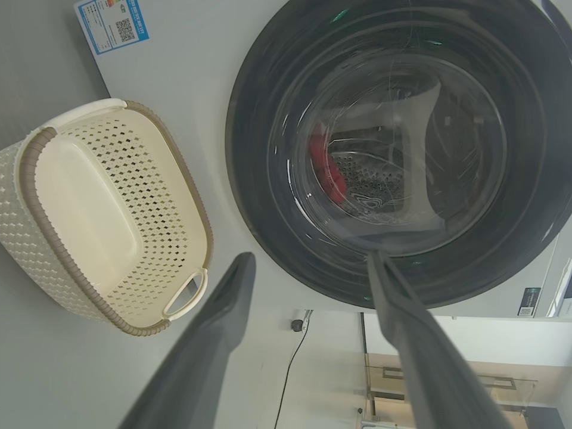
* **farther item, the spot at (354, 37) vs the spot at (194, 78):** the spot at (194, 78)
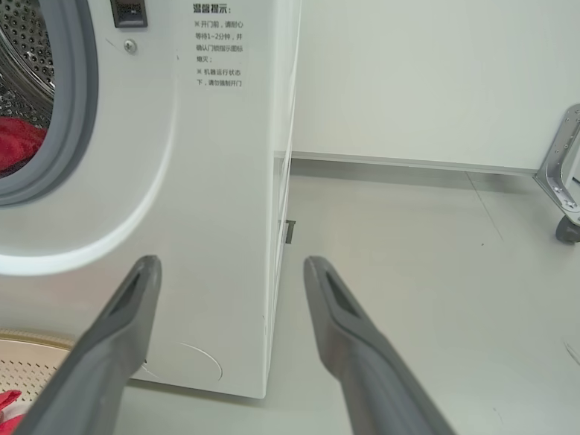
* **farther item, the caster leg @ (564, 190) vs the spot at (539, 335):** the caster leg @ (564, 190)
